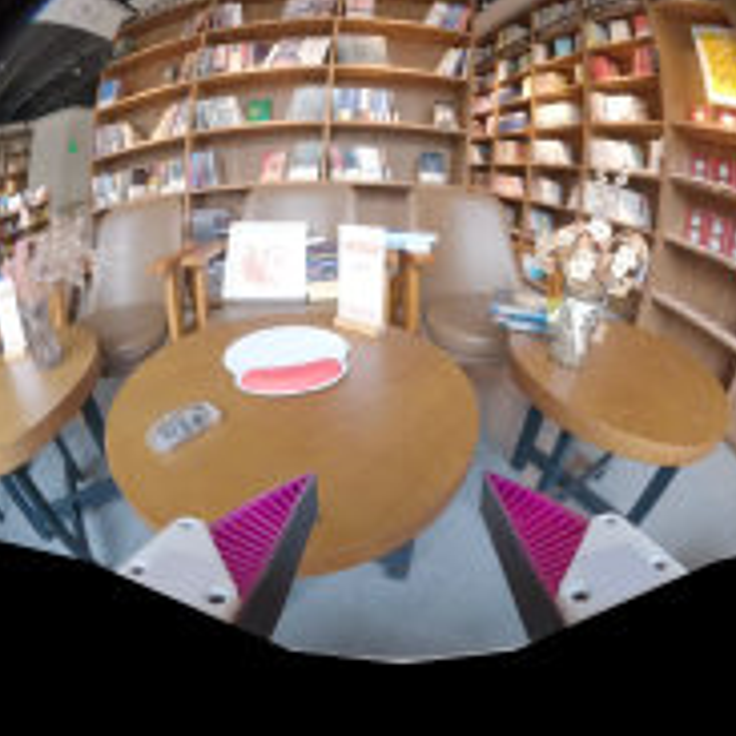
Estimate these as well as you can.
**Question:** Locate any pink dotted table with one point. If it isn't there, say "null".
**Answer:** null

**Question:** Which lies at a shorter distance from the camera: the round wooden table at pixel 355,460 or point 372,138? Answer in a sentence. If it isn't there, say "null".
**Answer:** That would be the round wooden table at pixel 355,460.

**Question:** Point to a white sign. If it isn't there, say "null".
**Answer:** 267,263

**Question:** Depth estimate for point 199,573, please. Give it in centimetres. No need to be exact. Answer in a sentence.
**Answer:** It's 8 centimeters away.

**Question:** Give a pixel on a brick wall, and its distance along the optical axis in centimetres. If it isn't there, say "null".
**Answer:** null

